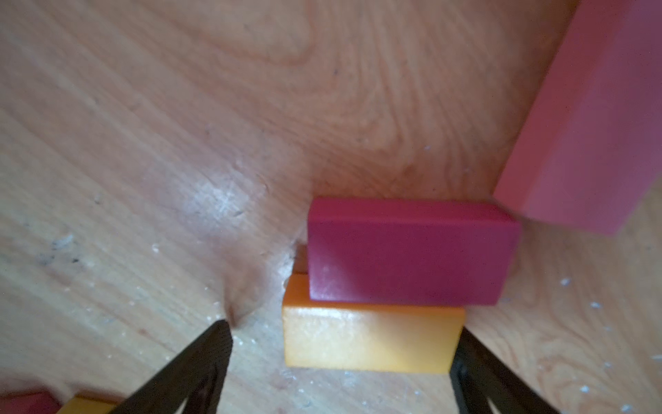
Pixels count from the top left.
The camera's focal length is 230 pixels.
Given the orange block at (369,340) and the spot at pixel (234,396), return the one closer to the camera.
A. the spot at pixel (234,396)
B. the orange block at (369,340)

B

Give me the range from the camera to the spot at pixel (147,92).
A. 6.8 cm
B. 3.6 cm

A

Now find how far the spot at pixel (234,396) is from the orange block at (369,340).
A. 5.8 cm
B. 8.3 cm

B

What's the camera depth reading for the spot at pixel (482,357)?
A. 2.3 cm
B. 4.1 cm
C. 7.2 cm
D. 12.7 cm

C

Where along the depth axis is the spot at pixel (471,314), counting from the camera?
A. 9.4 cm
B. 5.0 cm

A

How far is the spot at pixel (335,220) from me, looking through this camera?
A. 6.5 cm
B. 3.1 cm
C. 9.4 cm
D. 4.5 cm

A

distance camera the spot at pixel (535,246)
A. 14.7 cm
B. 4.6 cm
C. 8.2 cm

C

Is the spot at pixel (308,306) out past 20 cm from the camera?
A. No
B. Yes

A

